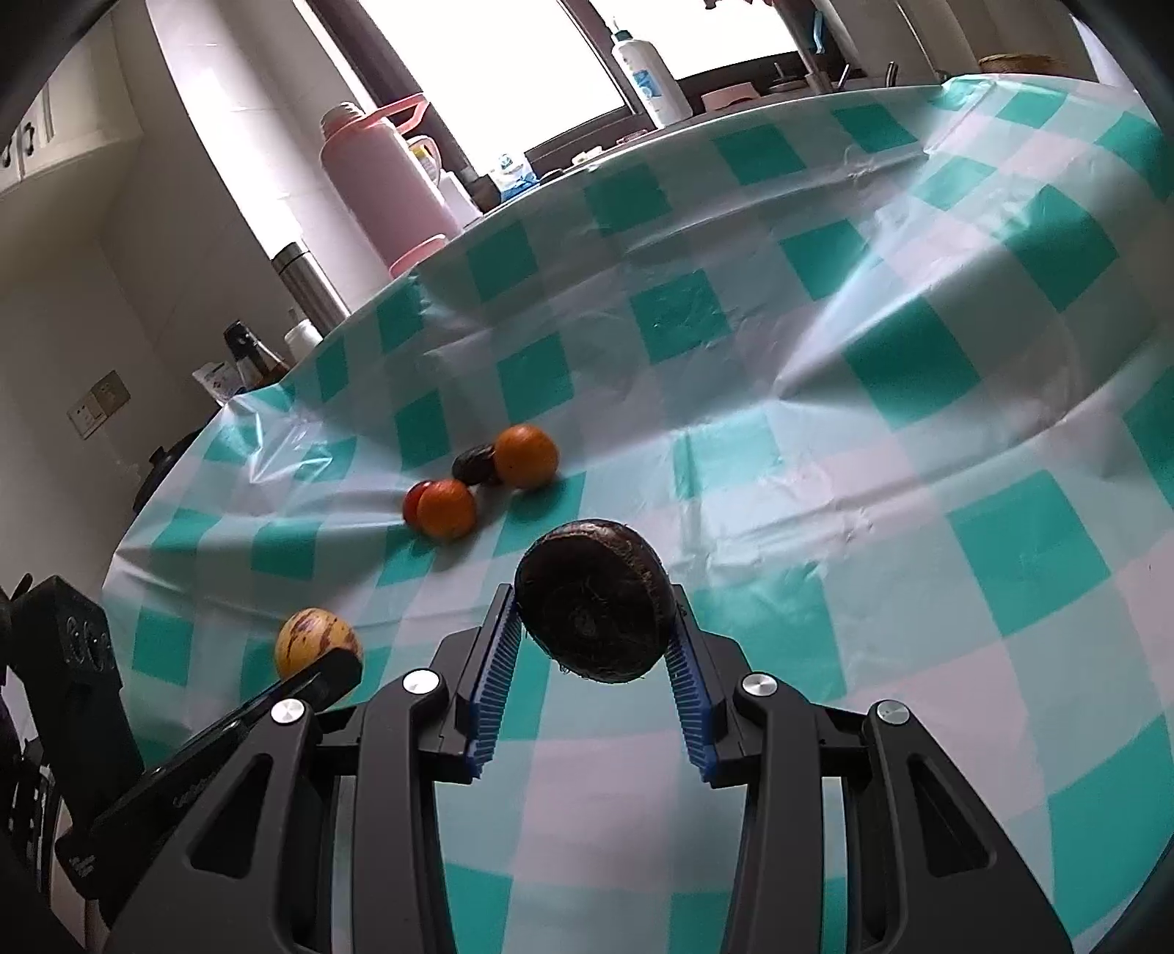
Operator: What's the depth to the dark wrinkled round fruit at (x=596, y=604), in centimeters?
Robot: 10.3 centimeters
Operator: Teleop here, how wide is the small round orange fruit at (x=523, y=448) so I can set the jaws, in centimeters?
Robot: 4.1 centimeters
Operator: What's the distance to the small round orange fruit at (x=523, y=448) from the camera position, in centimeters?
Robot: 27.4 centimeters
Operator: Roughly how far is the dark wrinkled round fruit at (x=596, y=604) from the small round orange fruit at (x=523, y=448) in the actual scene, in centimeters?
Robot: 18.3 centimeters
